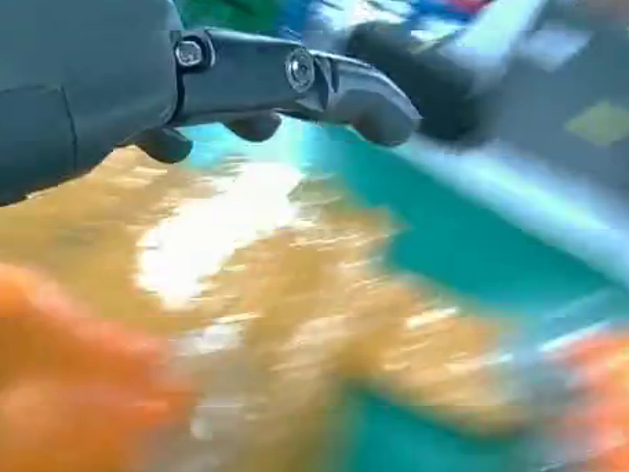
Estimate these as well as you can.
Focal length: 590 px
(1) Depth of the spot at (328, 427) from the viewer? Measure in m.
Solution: about 0.30 m
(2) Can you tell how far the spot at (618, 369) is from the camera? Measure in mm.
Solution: about 372 mm
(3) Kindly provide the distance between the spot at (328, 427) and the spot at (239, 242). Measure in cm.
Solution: about 16 cm
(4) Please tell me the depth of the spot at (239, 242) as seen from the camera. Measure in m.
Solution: about 0.42 m
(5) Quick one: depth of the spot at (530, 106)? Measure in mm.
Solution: about 885 mm
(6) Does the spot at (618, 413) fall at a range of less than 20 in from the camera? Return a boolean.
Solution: true
